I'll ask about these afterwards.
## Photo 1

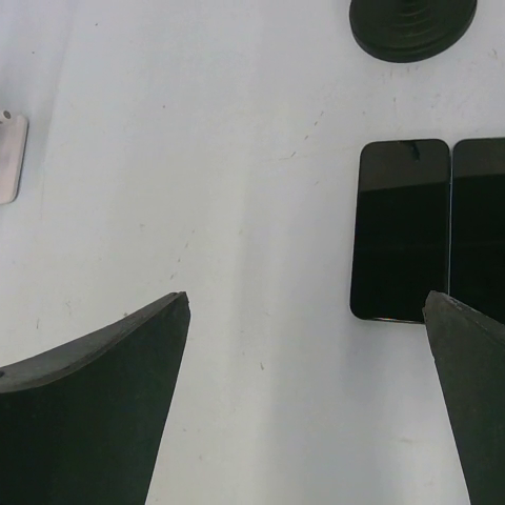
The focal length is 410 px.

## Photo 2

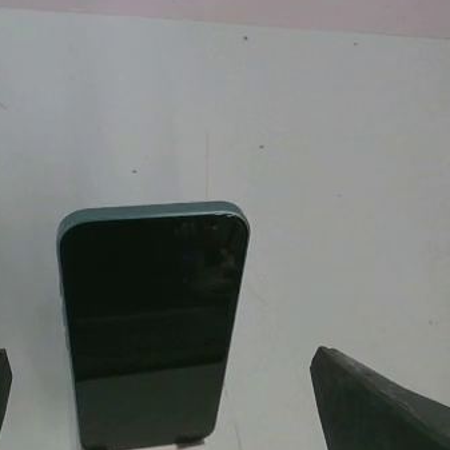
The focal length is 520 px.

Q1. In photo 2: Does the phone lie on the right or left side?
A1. left

